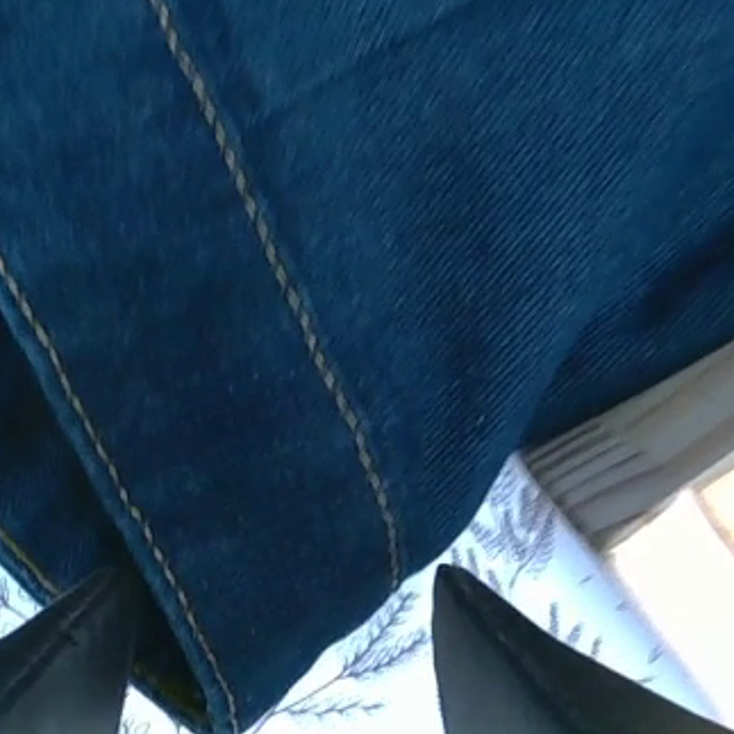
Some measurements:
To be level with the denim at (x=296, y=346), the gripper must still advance 2.6 centimeters.
